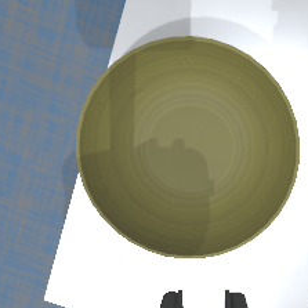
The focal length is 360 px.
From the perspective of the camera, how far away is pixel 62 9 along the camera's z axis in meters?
0.337

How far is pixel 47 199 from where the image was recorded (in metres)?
0.369

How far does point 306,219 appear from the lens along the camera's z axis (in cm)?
32.6

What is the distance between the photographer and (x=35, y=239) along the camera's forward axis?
1.240 ft

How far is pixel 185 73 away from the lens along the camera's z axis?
0.312 meters

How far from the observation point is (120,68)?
0.298 m
